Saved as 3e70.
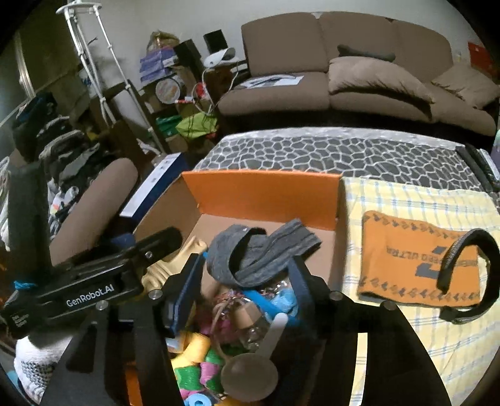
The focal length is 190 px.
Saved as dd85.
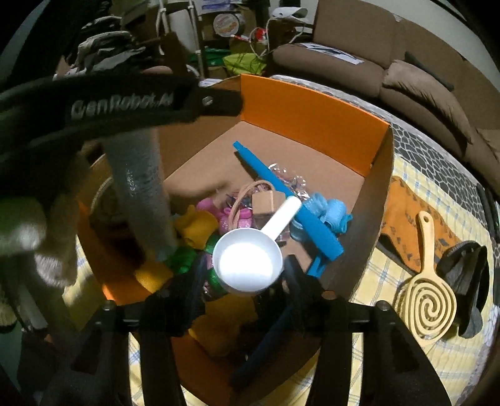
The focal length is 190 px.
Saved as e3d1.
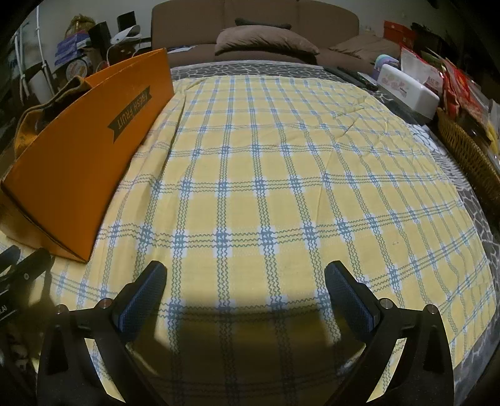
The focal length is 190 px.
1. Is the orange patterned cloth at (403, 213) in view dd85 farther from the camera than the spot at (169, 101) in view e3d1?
no
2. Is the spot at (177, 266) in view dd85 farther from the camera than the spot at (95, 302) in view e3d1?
yes
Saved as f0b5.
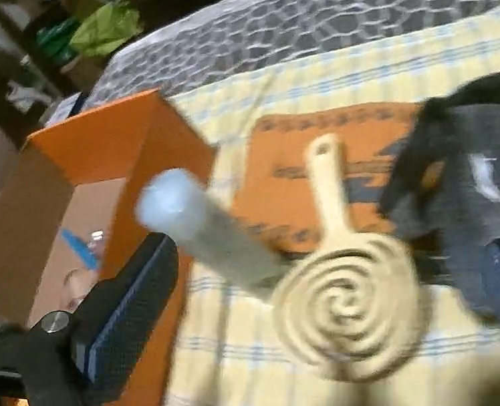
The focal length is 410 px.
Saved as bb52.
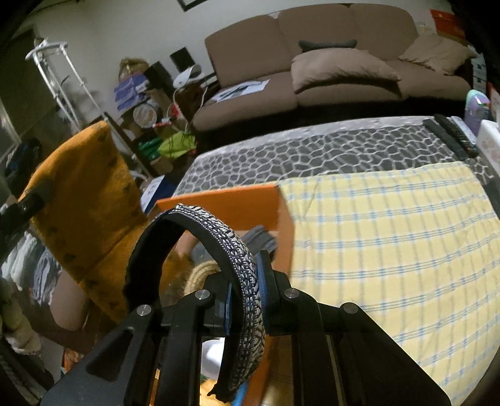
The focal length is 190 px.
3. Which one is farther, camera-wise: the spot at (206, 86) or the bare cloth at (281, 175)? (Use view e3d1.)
spot at (206, 86)
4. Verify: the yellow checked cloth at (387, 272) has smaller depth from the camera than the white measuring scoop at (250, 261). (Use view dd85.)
no
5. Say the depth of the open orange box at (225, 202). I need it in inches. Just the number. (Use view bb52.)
11.0
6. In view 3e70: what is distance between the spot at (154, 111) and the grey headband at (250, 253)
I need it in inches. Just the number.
68.5
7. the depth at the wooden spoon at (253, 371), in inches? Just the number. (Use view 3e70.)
4.2
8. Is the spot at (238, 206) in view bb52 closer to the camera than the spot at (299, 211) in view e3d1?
no
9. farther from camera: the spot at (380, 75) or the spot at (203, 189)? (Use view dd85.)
spot at (380, 75)
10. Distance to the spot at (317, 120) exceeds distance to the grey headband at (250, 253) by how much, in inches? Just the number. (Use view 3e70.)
23.9
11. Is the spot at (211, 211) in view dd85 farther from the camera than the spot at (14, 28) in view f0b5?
no
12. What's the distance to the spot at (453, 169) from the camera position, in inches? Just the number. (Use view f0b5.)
7.3
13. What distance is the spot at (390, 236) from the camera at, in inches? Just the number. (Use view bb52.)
8.5
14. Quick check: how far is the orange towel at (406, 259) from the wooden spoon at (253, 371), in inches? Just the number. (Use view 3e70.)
8.6
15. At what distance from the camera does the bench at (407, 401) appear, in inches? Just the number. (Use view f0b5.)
7.9
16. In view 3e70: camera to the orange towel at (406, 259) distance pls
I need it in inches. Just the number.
6.9
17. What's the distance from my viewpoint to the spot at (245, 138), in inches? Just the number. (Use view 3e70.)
20.1
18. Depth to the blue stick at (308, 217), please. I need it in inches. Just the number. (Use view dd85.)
6.4
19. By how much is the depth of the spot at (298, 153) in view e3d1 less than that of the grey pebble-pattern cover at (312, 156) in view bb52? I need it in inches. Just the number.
8.5
